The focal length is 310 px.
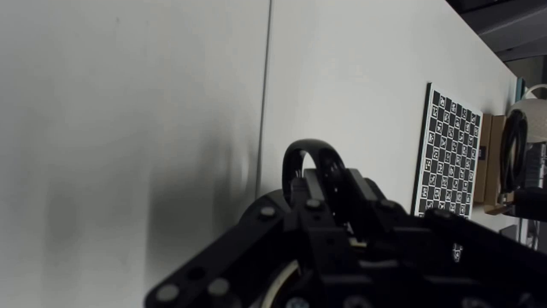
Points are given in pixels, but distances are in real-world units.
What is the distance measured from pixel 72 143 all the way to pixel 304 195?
121 mm

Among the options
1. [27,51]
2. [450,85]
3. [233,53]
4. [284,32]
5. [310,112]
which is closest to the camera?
[27,51]

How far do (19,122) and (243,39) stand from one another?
0.475 feet

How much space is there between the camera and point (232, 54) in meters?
0.223

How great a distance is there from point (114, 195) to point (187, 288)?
11.5cm

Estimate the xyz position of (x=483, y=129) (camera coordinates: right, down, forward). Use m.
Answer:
(0.457, -0.055, 0.682)

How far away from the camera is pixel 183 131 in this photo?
0.664 ft

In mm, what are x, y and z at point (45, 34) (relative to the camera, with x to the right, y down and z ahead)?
(-109, -57, 150)

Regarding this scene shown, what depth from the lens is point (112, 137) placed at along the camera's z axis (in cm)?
17.3

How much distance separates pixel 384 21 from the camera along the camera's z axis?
1.201 feet

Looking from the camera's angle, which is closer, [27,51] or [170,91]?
[27,51]

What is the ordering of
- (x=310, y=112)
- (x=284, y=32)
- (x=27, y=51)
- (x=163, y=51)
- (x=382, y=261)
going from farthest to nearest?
(x=310, y=112) → (x=284, y=32) → (x=163, y=51) → (x=27, y=51) → (x=382, y=261)

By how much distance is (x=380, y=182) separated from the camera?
39.5 cm

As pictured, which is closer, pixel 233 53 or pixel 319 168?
pixel 319 168

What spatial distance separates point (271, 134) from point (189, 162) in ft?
0.247

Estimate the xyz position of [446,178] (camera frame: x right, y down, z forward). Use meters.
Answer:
(0.294, 0.041, 0.534)

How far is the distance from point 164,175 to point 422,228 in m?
0.149

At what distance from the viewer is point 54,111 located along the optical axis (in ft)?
0.508

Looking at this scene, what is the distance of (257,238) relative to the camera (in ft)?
0.343

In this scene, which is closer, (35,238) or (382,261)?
(382,261)

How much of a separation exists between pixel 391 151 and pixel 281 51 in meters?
0.225

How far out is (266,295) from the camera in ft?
0.366

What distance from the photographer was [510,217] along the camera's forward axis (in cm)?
103.5
